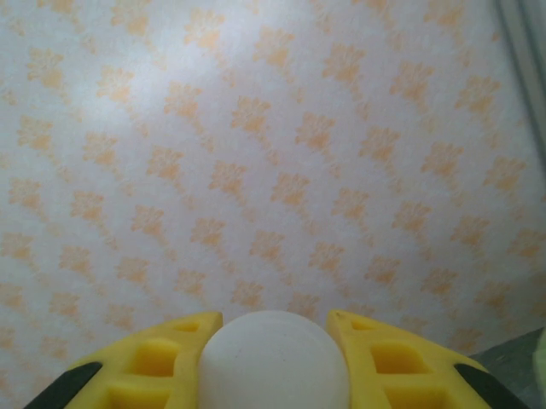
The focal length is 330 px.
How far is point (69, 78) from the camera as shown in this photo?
45.1cm

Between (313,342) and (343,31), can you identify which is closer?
(313,342)

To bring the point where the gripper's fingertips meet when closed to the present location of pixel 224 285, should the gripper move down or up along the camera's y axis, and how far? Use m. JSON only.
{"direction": "down", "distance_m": 0.102}

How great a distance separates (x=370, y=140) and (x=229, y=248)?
267 mm

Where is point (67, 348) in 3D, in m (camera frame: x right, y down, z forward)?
(-0.370, 0.261, 0.585)

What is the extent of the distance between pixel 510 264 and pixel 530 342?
140mm

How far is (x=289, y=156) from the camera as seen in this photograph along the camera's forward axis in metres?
0.48

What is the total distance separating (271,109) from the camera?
458 mm

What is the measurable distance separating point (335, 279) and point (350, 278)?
23mm

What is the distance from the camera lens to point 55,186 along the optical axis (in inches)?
19.59

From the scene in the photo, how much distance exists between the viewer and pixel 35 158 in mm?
485

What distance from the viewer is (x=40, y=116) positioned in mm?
467

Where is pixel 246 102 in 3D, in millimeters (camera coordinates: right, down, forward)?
(-41, -136, 456)

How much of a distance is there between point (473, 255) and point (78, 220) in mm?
617

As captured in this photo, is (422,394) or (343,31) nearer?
(422,394)

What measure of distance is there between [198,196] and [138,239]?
12.2 centimetres

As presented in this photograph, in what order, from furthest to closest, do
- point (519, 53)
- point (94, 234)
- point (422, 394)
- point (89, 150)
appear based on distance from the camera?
point (94, 234)
point (89, 150)
point (519, 53)
point (422, 394)

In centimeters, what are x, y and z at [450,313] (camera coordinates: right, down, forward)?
(28.8, 18.4, 54.7)

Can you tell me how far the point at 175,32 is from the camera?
0.43 meters

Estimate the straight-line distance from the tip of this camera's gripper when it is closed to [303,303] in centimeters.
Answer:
47.6

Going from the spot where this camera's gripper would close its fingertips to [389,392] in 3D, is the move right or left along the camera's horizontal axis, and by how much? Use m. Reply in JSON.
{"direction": "right", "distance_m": 0.019}

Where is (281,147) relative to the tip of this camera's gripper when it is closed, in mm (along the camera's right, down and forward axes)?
(7, -112, 380)

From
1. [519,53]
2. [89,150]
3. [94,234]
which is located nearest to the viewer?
[519,53]

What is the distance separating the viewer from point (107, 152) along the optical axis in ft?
1.58

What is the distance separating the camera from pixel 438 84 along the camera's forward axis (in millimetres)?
443

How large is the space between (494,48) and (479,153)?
13.8cm

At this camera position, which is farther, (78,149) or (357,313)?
(357,313)
